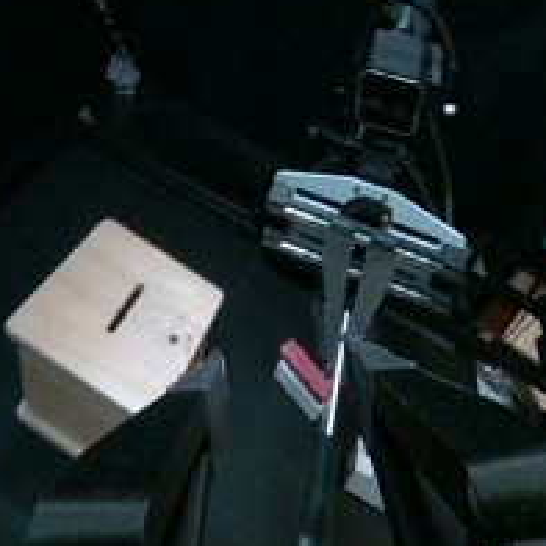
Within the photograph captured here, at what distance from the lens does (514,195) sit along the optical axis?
816 millimetres

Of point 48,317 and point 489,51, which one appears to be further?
point 489,51

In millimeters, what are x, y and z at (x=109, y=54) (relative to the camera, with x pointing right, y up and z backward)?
(-299, 301, -807)

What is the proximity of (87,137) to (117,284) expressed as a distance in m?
0.38

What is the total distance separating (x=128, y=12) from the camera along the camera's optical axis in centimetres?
82.4

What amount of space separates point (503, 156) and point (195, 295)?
635mm

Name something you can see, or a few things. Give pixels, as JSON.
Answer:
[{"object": "cleaver", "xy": [333, 397]}]

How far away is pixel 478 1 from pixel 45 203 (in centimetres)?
70.3

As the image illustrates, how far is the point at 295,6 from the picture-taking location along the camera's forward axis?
2.476ft

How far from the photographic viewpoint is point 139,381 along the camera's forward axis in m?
0.38

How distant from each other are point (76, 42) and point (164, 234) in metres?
0.28

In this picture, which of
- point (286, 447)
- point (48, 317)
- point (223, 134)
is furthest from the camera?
point (223, 134)

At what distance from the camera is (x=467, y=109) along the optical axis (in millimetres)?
777

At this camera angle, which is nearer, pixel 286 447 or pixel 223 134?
pixel 286 447

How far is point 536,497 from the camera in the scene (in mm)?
70

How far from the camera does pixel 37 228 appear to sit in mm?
593

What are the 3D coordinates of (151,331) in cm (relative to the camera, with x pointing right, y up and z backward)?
(-11.6, -4.2, -41.3)

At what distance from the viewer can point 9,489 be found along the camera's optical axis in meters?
0.40
